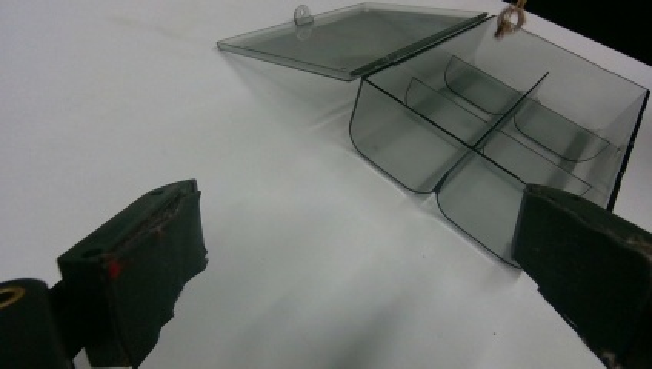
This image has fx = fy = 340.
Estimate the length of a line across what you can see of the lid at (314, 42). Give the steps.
Real size ≈ 15.2 cm
Endpoints: (219, 45), (439, 40)
Apparent size = √((439 - 219)² + (45 - 40)²) = 220 px
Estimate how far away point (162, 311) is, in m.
0.07
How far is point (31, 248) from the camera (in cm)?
12.6
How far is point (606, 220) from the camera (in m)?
0.07
